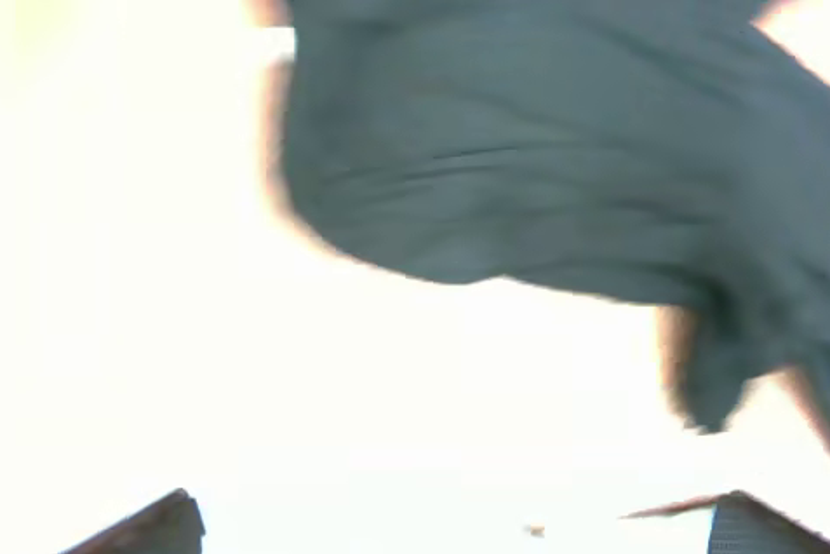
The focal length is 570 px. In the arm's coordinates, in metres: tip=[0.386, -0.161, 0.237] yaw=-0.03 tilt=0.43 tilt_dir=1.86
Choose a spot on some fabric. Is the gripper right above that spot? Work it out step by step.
Fabric: pixel (594, 147)
Spot straight below the gripper: (517, 361)
Gap right in the image ≈ 0.044 m
Gap up in the image ≈ 0.126 m
Image right, in the arm's axes = (cos(yaw), sin(yaw)) = (cos(-0.03), sin(-0.03)) = (1.000, -0.030)
Image up, in the arm's axes = (-sin(yaw), cos(yaw)) = (0.030, 1.000)
Move = gap right · image right + gap up · image up = 0.044 · (1.000, -0.030) + 0.126 · (0.030, 1.000) = (0.048, 0.125) m
Goal = tip + move = (0.386, -0.161) + (0.048, 0.125) = (0.434, -0.036) m
Length of the move = √(0.048² + 0.125²) = 0.134 m
Lined up (within 0.02 m)? 0.134 ≥ 0.02, so no
